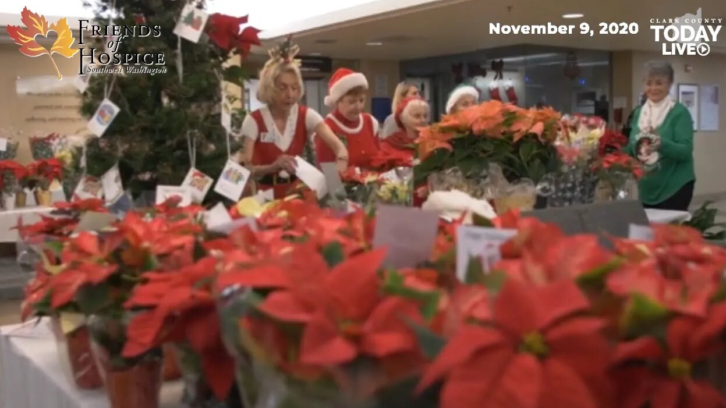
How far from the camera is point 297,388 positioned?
684mm

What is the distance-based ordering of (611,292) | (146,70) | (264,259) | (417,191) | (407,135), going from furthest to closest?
(407,135) → (417,191) → (146,70) → (264,259) → (611,292)

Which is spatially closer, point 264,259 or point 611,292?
point 611,292

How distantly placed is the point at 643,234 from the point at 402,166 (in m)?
2.00

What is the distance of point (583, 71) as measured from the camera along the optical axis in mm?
11317

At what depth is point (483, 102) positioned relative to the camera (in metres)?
2.46

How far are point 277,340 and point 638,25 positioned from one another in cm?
869

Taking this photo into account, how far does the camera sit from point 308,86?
459 inches

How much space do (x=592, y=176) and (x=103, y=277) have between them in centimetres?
214

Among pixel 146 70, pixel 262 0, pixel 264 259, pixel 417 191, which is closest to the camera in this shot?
pixel 264 259

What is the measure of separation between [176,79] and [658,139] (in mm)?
2605

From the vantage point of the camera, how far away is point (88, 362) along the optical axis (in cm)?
125

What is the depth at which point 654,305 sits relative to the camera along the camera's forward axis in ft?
2.01

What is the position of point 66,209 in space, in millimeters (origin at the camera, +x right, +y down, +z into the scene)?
(-655, 12, 1629)

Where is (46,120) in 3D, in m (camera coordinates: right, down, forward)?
(-3.34, -0.88, 7.80)

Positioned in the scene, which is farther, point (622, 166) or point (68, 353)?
point (622, 166)

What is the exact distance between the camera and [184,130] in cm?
203

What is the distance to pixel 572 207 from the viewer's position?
222 centimetres

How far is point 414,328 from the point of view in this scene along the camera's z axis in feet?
2.09

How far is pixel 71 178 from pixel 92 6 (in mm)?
668

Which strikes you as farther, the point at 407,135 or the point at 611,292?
the point at 407,135

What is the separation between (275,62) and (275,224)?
87.6 inches

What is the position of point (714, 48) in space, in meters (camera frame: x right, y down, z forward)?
(5.16, -2.28, 10.82)
